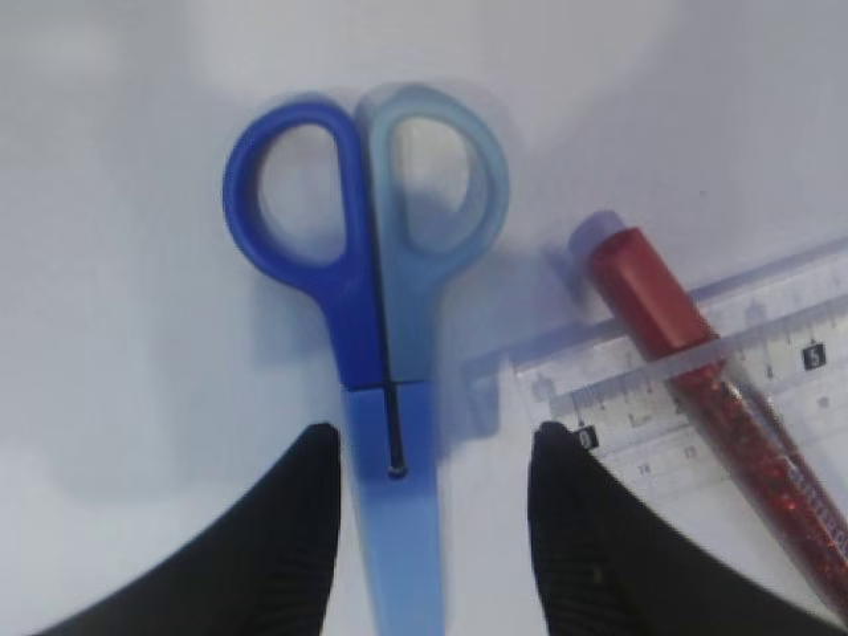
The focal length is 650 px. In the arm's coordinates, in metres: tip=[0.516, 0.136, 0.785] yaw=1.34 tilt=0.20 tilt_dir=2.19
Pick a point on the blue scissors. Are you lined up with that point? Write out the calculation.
Blue scissors: pixel (378, 292)
Where the gripper would land: (428, 440)
Error right in the image ≈ -0.010 m
Error up in the image ≈ 0.031 m
Image right, in the arm's axes = (cos(yaw), sin(yaw)) = (cos(1.34), sin(1.34)) = (0.229, 0.973)
Image up, in the arm's axes = (-sin(yaw), cos(yaw)) = (-0.973, 0.229)
Move = error right × image right + error up × image up = -0.010 × (0.229, 0.973) + 0.031 × (-0.973, 0.229) = (-0.032, -0.003) m
New position = tip + move = (0.516, 0.136) + (-0.032, -0.003) = (0.484, 0.133) m
Distance to move = √((-0.032)² + (-0.003)²) = 0.032 m
Lined up (within 0.02 m)? 0.032 ≥ 0.02, so no
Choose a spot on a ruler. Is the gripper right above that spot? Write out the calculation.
Ruler: pixel (778, 314)
Where the gripper would land: (428, 440)
Error right in the image ≈ 0.074 m
Error up in the image ≈ 0.025 m
Image right, in the arm's axes = (cos(yaw), sin(yaw)) = (cos(1.34), sin(1.34)) = (0.229, 0.973)
Image up, in the arm's axes = (-sin(yaw), cos(yaw)) = (-0.973, 0.229)
Move = error right × image right + error up × image up = 0.074 × (0.229, 0.973) + 0.025 × (-0.973, 0.229) = (-0.007, 0.078) m
New position = tip + move = (0.516, 0.136) + (-0.007, 0.078) = (0.509, 0.214) m
Distance to move = √((-0.007)² + 0.078²) = 0.078 m
Lined up (within 0.02 m)? 0.078 ≥ 0.02, so no
